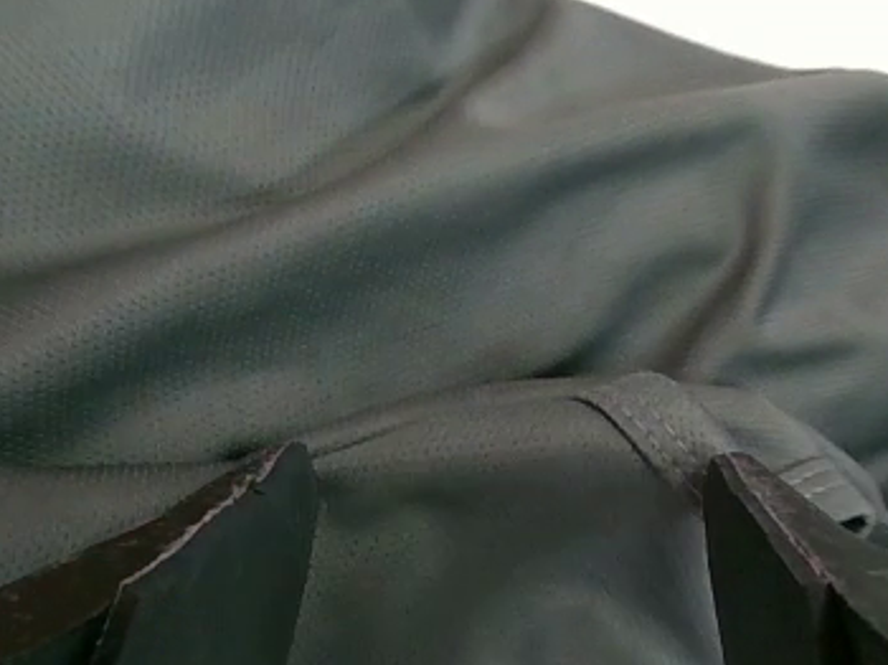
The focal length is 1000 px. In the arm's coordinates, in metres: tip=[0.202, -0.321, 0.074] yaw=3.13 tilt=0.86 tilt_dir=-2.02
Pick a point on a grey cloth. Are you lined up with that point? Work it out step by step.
Grey cloth: pixel (158, 171)
Going straight down, the gripper lands at: (487, 461)
Gap right in the image: about -0.045 m
Gap up in the image: about 0.044 m
Image right, in the arm's axes = (cos(yaw), sin(yaw)) = (cos(3.13), sin(3.13)) = (-1.000, 0.012)
Image up, in the arm's axes = (-sin(yaw), cos(yaw)) = (-0.012, -1.000)
Move = gap right * image right + gap up * image up = -0.045 * (-1.000, 0.012) + 0.044 * (-0.012, -1.000) = (0.044, -0.045) m
Goal = tip + move = (0.202, -0.321) + (0.044, -0.045) = (0.246, -0.366) m
Distance to move = sqrt(0.044^2 + (-0.045)^2) = 0.063 m
Lined up (within 0.02 m)? 0.063 >= 0.02, so no
